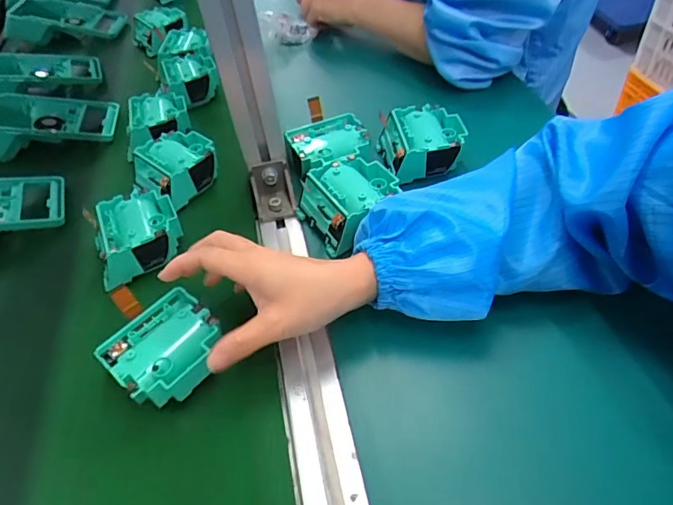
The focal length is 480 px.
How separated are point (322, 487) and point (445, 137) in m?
0.320

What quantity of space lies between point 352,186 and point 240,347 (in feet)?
0.584

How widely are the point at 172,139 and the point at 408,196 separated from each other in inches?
11.12

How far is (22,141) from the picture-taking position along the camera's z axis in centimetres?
58.1

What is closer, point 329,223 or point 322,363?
point 322,363

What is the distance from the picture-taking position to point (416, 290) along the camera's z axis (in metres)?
0.326

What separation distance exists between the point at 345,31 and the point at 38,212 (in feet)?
1.531

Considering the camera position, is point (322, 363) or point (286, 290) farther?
point (322, 363)

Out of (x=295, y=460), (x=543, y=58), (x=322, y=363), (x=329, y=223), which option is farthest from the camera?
(x=543, y=58)

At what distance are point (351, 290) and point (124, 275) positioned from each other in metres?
0.217

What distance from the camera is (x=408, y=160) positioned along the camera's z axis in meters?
0.448

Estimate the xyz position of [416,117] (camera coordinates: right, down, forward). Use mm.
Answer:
(80, -134, 480)

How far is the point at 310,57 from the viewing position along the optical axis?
69.3 centimetres

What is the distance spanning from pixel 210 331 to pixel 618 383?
0.948 ft

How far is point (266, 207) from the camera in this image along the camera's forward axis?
458 mm

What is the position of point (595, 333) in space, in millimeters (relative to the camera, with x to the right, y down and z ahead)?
(189, 59, 350)

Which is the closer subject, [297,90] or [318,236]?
[318,236]

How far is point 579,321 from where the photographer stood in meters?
0.355

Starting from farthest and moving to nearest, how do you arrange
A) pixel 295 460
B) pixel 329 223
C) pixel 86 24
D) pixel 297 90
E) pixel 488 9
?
1. pixel 86 24
2. pixel 297 90
3. pixel 488 9
4. pixel 329 223
5. pixel 295 460

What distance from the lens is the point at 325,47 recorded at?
69.7 centimetres

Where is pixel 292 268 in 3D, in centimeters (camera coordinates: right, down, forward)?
(-2.9, 1.1, 32.2)

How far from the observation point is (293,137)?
1.566ft

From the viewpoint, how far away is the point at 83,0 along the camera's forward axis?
36.24 inches
